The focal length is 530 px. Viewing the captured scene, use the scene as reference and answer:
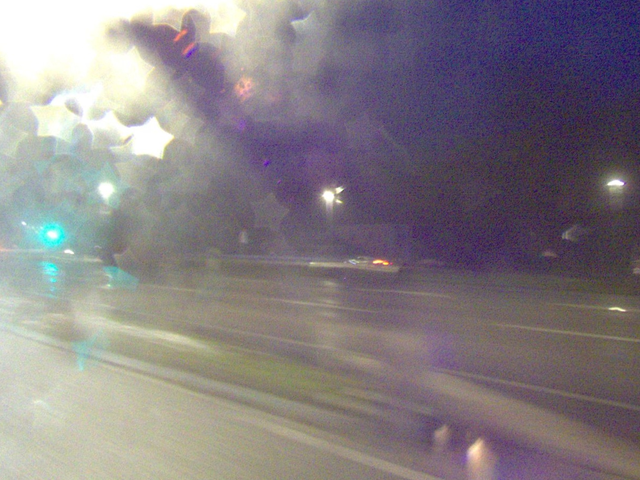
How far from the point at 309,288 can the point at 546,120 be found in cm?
1132

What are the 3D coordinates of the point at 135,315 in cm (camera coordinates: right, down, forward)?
(-370, 148, 1065)

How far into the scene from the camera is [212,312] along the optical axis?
11.1 metres

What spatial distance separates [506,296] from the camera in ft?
44.7

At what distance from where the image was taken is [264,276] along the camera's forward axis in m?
22.8

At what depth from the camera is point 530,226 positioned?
22988 mm

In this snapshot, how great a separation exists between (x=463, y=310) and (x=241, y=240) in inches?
2608

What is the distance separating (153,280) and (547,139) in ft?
50.8

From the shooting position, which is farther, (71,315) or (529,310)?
(529,310)

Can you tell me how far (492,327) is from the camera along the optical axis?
347 inches

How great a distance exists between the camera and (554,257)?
52.7 meters

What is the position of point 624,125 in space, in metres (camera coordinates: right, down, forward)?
(10.71, -3.92, 18.82)

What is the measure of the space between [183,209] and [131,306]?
4397 centimetres

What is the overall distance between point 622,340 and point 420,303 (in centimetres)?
521

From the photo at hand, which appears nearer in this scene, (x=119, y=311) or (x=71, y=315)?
(x=71, y=315)

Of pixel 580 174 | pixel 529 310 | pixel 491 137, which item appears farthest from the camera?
pixel 491 137

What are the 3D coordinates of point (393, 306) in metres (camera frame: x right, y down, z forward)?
(1.61, 1.42, 11.64)

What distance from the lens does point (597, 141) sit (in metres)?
19.0

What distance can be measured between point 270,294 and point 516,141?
14.5m

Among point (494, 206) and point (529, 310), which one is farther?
point (494, 206)

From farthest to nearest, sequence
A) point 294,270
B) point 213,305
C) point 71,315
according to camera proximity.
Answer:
point 294,270 → point 213,305 → point 71,315

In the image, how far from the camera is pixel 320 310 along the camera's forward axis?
1127cm

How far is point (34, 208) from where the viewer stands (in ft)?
32.5
